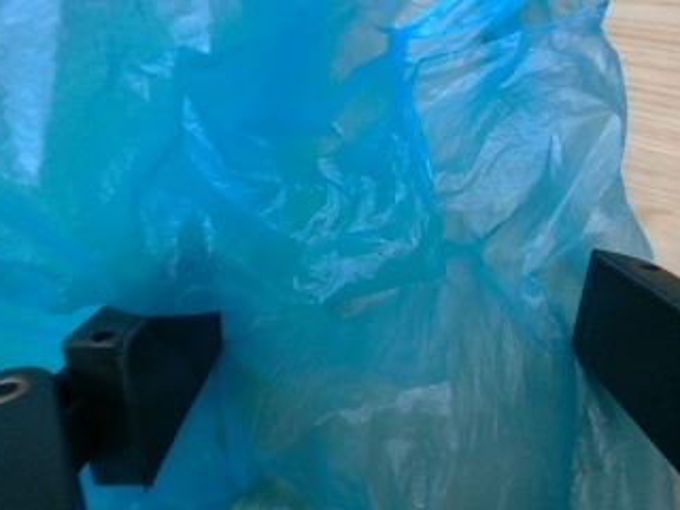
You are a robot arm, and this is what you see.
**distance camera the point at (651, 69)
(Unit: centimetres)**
14.2

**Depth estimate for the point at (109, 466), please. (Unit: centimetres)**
7.3

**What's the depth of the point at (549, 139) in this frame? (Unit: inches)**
4.6

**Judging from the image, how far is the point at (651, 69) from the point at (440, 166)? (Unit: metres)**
0.085

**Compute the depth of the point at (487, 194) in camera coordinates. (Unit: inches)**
4.4

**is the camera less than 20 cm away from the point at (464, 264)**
Yep

